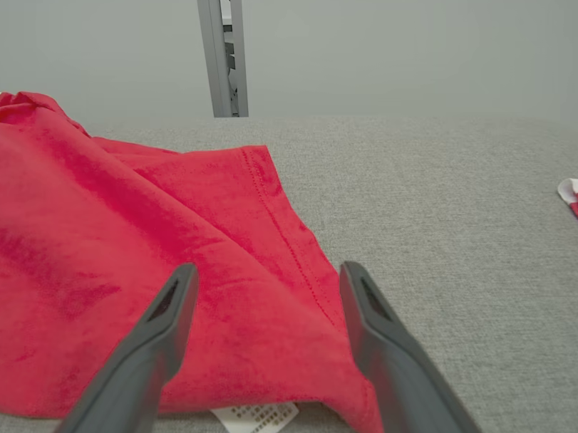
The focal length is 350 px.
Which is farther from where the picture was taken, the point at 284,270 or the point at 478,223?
the point at 478,223

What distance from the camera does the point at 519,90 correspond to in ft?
2.10

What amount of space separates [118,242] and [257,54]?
0.52 metres

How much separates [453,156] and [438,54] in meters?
0.40

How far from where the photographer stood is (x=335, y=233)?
210 millimetres

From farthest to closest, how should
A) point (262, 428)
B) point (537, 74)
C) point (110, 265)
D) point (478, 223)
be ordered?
point (537, 74) → point (478, 223) → point (110, 265) → point (262, 428)

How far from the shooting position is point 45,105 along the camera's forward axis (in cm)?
30.1

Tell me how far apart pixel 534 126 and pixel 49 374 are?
444 mm

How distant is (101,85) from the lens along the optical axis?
62.2 centimetres

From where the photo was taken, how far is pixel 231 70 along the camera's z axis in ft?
2.13

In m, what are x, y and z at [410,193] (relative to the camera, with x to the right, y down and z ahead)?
(0.083, -0.016, 0.248)

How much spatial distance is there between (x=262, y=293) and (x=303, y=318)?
0.02m

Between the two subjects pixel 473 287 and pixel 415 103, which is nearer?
pixel 473 287

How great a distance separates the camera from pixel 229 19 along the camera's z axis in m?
0.60

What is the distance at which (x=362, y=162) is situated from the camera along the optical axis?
28.4 cm

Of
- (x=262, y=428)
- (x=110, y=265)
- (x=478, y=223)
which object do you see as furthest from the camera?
(x=478, y=223)

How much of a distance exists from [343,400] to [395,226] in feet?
0.41

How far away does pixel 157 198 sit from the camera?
198 millimetres

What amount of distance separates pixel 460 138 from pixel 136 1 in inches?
20.84

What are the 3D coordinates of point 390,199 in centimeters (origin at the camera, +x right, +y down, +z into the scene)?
(6.7, -1.1, 24.1)

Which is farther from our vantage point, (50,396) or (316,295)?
(316,295)

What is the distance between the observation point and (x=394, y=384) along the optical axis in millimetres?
70

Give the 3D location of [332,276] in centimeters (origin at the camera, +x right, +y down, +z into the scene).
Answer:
(2.2, 3.0, 17.8)
